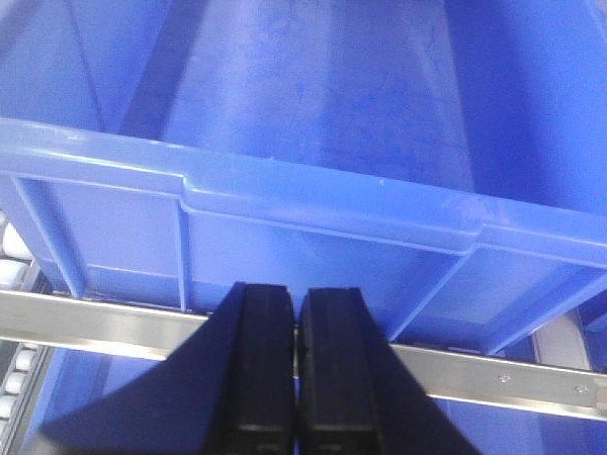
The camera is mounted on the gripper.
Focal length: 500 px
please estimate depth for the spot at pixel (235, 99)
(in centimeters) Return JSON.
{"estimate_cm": 45.1}
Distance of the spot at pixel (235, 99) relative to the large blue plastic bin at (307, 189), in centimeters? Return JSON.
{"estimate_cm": 28.2}
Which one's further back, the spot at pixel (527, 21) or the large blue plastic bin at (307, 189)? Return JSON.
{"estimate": "spot at pixel (527, 21)"}
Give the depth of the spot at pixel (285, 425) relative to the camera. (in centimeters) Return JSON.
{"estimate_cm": 8.0}
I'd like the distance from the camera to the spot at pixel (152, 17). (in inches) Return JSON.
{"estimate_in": 17.9}
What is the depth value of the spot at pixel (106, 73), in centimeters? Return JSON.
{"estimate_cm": 35.5}
